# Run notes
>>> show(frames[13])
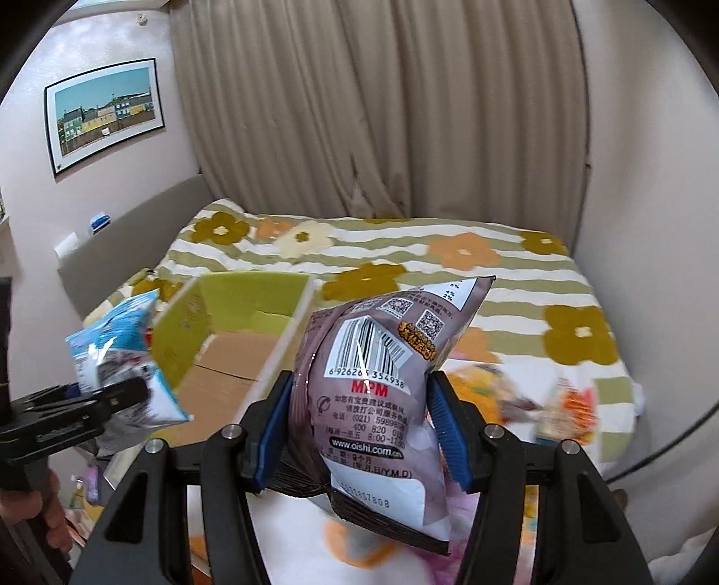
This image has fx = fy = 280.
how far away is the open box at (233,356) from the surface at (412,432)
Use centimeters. 43.4
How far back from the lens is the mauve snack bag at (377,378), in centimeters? 9.0
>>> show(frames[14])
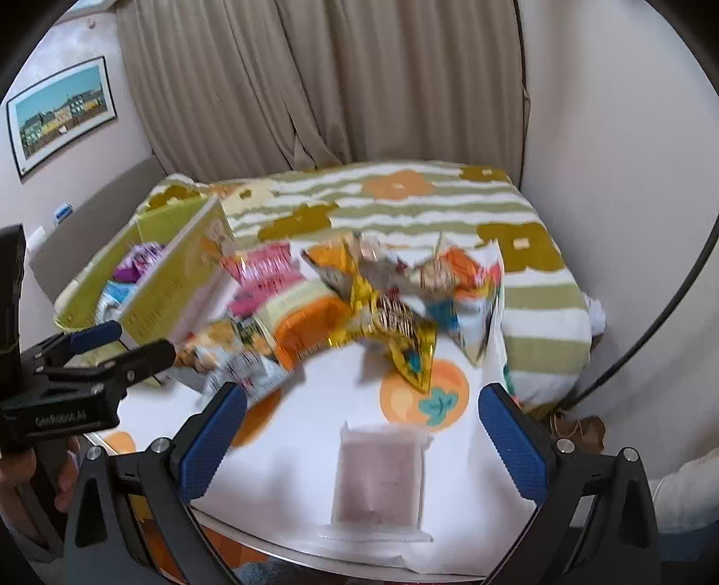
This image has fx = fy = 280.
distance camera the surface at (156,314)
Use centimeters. 27.9
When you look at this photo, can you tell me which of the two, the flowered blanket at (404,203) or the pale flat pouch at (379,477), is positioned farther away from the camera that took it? flowered blanket
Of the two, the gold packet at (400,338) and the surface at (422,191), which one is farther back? surface at (422,191)
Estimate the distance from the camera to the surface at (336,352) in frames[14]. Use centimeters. 30.7
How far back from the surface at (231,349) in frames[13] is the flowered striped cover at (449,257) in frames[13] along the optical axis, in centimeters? 50.7
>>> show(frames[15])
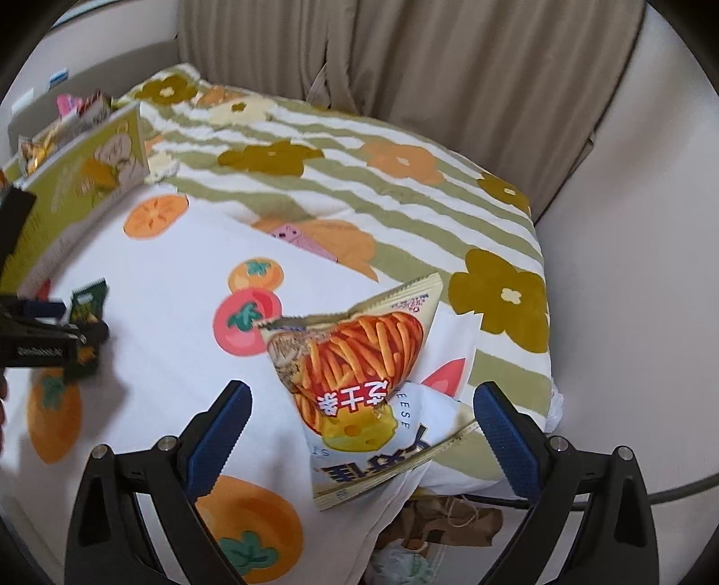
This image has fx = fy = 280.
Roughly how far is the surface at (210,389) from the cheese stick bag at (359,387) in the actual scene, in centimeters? 11.9
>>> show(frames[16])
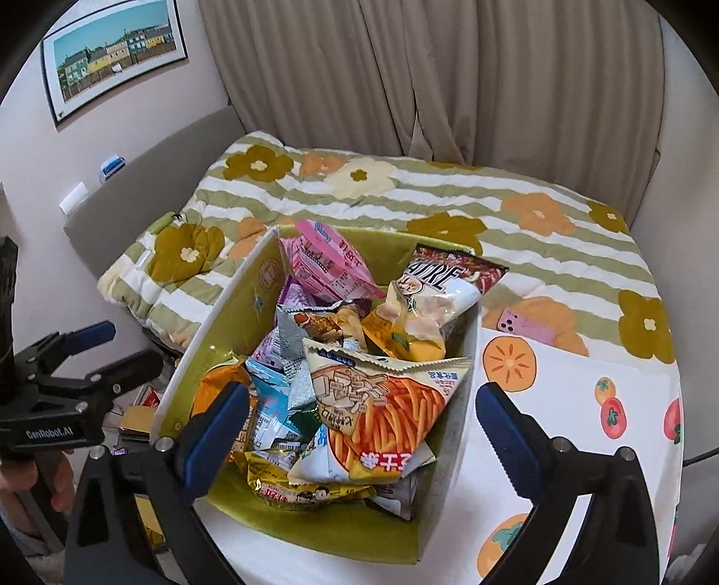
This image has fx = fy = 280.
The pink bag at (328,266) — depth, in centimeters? 27.0
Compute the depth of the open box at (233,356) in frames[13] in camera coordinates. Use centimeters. 44.6
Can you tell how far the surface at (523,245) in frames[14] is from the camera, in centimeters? 63.8
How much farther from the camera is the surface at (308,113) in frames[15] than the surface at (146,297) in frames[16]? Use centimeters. 20.2
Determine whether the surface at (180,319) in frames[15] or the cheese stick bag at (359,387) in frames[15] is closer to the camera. cheese stick bag at (359,387) in frames[15]
